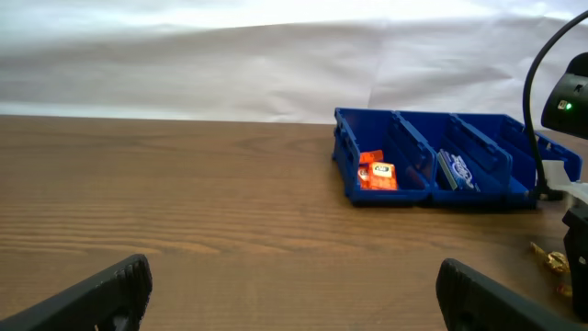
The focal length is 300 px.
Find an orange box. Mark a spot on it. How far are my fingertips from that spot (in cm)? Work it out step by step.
Where the fingertips would meet: pixel (288, 276), depth ≈ 9.6 cm
Orange box: pixel (382, 170), depth ≈ 41.4 cm
Forward = object depth − fingertip depth = 41.4 − 9.6 = 31.8 cm
Right of the fingertips ≈ 13.2 cm
Down from the fingertips ≈ -3.0 cm
Straight-line distance = √(forward² + right² + down²) = √(31.8² + 13.2² + (-3.0)²) = 34.6 cm
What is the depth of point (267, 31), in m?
0.528
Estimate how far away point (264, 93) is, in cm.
58.7
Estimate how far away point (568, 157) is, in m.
0.388
